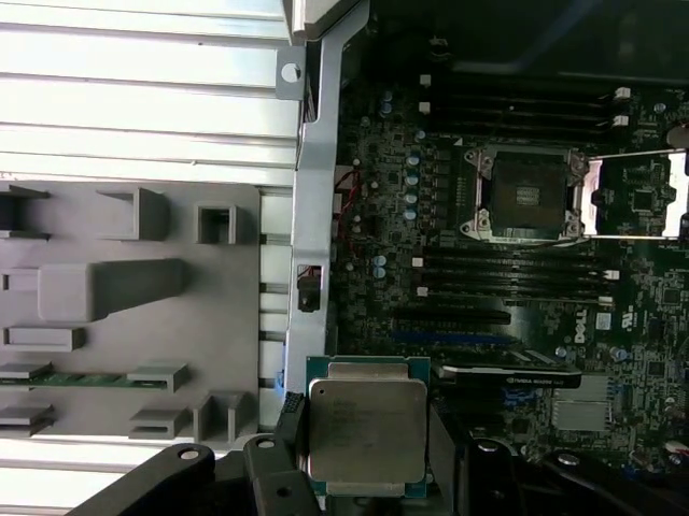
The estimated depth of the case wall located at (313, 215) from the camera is 17.9cm.
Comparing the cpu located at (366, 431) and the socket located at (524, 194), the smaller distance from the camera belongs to the cpu.
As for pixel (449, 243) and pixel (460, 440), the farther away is pixel (449, 243).
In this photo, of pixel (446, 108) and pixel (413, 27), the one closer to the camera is pixel (413, 27).
